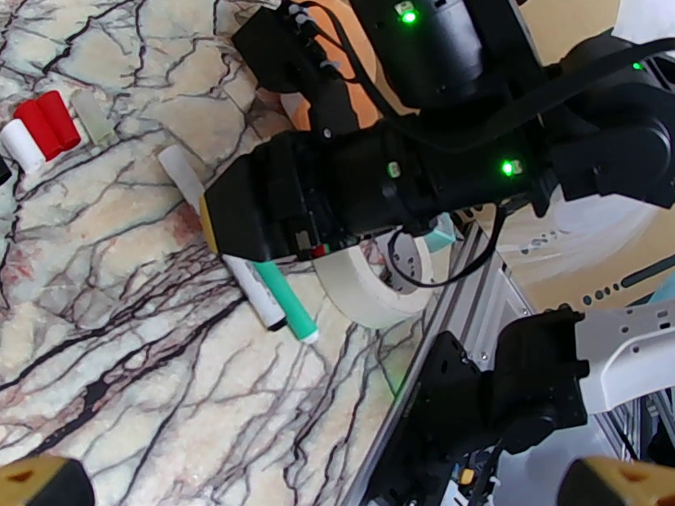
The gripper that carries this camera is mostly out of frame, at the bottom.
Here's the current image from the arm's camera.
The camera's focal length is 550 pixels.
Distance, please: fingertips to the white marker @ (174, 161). The fingertips are 31.3 cm from the white marker @ (174, 161).
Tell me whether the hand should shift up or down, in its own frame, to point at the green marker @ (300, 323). For pointing at the green marker @ (300, 323), the required vertical shift in gripper coordinates is down.
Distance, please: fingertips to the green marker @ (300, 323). The fingertips are 28.2 cm from the green marker @ (300, 323).
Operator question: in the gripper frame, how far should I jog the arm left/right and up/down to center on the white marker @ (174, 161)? The in-plane displacement from the gripper axis to the white marker @ (174, 161) amounts to 9.1 cm left and 4.5 cm down.
